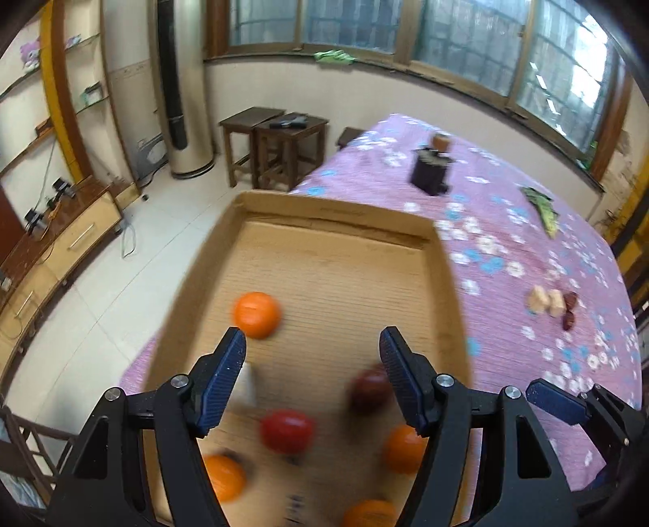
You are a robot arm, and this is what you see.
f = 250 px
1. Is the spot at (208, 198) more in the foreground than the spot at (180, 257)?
no
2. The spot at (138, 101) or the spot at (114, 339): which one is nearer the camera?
the spot at (114, 339)
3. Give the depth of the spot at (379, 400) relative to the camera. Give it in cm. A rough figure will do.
13 cm
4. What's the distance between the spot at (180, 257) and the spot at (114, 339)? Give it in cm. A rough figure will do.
56 cm
